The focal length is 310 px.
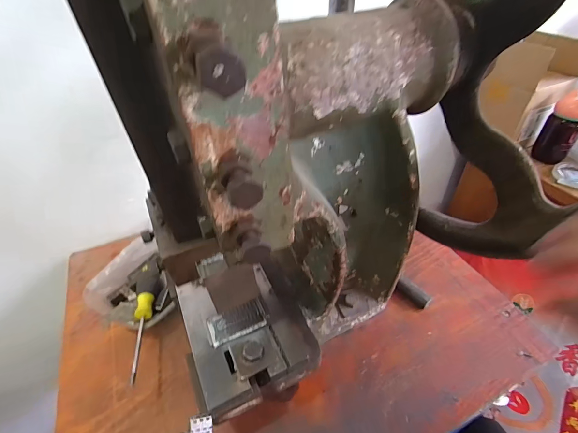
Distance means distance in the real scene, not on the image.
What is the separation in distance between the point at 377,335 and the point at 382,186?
205 mm

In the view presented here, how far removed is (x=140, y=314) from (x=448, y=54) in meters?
0.447

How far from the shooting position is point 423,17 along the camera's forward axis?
0.243 m

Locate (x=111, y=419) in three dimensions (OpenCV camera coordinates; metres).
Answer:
(-0.206, 0.237, 0.366)

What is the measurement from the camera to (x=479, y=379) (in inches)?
14.36

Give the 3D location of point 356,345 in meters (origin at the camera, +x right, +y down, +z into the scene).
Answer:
(0.092, 0.176, 0.408)

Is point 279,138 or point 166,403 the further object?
point 166,403

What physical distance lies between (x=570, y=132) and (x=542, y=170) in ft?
0.333

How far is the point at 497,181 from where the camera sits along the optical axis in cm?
28.8

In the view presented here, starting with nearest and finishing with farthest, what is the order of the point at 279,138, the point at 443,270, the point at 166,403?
the point at 279,138, the point at 166,403, the point at 443,270

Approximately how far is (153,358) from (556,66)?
969mm

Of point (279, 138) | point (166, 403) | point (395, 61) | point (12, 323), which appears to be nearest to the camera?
point (279, 138)

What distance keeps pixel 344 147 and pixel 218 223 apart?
166 millimetres

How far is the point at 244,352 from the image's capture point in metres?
0.305

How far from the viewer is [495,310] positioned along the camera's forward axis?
42.7cm

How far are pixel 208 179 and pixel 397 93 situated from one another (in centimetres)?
17.0

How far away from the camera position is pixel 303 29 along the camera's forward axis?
0.213 meters

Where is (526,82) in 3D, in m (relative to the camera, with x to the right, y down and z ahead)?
(0.497, -0.278, 0.631)

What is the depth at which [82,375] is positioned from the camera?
1.351ft

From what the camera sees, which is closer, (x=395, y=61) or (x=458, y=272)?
(x=395, y=61)

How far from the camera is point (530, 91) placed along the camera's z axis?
0.628 metres

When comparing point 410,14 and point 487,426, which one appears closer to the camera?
point 410,14

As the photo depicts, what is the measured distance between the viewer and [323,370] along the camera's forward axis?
38.5 cm
